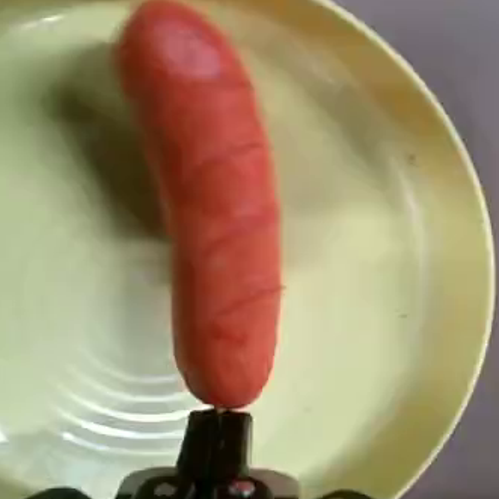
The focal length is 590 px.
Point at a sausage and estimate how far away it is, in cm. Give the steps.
Location: (184, 80)
Edge pixels: (171, 0), (252, 400)
Span in the image = sqrt((252 - 171)**2 + (400 - 0)**2) = 408 px
True span ~ 9.1 cm
Distance from the camera = focal length * true span / span in the image = 590 * 9.1 / 408 = 13.2 cm
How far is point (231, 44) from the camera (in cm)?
14.2
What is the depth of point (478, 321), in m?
0.159
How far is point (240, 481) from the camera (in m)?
0.115
